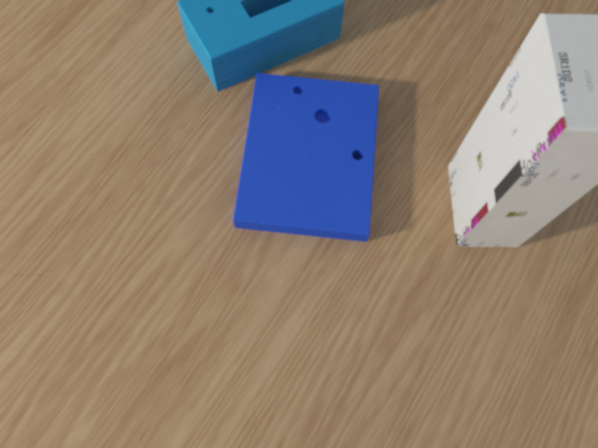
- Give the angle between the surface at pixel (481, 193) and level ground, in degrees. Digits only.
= 90
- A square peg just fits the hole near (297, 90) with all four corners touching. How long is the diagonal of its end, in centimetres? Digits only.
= 0.5
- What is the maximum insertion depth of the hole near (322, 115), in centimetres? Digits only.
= 0.4
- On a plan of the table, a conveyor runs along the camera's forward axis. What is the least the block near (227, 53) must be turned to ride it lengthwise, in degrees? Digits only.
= 59
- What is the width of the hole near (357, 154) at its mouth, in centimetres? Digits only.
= 0.6
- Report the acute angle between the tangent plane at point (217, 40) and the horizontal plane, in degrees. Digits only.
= 0
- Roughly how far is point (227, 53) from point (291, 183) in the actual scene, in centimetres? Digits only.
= 7.1
